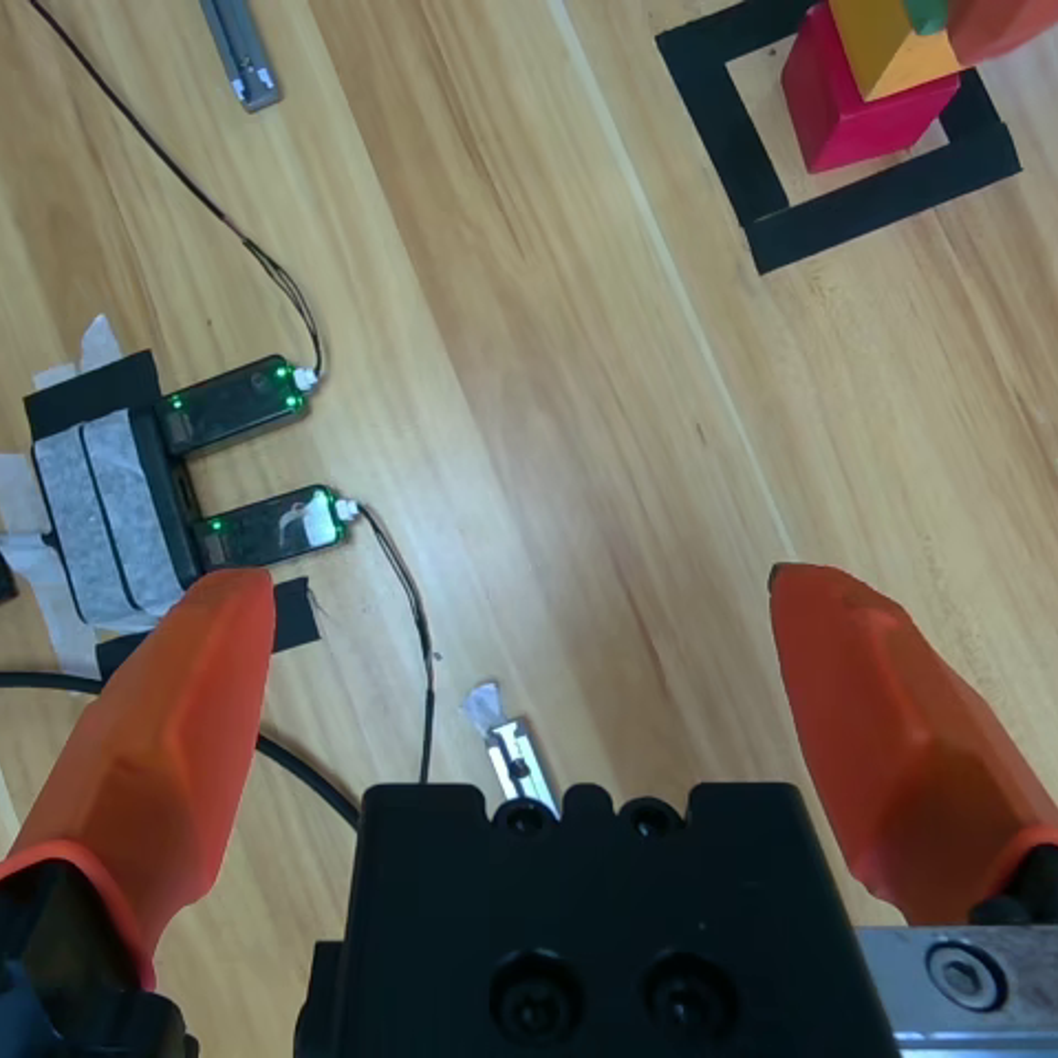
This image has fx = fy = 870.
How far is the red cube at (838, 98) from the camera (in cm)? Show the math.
Physical span ≈ 5.3 cm
Opposite edges: (786, 69), (915, 140)
Span in the image = sqrt((915 - 786)^2 + (140 - 69)^2) = 147 px
Distance = focal length * physical span / span in the image = 870 * 5.3 / 147 = 31.4 cm
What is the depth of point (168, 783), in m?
0.099
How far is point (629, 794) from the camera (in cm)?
31.8
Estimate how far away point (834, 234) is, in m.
0.320
